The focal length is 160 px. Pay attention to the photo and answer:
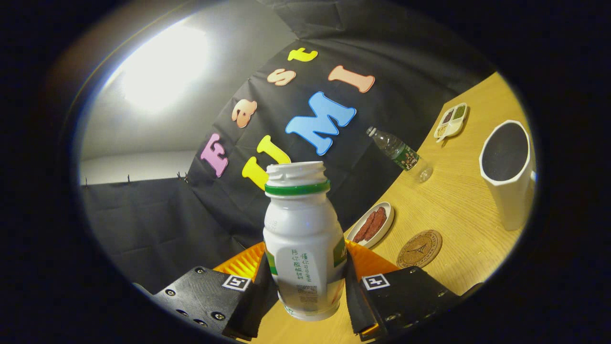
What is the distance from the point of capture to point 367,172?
737mm

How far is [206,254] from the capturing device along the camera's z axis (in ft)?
2.119

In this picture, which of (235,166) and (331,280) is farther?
(235,166)

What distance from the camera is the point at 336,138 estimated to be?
78.3cm

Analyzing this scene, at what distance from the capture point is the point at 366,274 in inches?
2.91

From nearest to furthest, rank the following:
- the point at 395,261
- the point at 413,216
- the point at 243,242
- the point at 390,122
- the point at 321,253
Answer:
1. the point at 321,253
2. the point at 395,261
3. the point at 413,216
4. the point at 390,122
5. the point at 243,242

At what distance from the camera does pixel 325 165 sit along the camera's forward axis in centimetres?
79.6

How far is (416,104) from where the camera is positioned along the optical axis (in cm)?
63.6

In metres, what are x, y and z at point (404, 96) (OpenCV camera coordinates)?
(0.531, -0.528, 0.654)

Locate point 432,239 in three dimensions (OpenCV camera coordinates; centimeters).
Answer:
(17.0, 9.8, 15.2)

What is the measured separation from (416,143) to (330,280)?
0.843m

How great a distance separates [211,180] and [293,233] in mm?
1175

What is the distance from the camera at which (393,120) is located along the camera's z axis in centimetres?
69.6

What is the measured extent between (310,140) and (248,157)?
0.424 m

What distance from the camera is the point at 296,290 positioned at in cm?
8.5

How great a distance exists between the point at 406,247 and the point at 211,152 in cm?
129.9

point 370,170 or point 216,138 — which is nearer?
point 370,170

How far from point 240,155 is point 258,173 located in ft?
0.674

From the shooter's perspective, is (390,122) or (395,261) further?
(390,122)

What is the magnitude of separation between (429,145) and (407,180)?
0.611 ft

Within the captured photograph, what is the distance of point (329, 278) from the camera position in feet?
0.280

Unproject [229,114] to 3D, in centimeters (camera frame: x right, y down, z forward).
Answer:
(-62.7, -56.1, 100.5)

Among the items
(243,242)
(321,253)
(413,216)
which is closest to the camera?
(321,253)
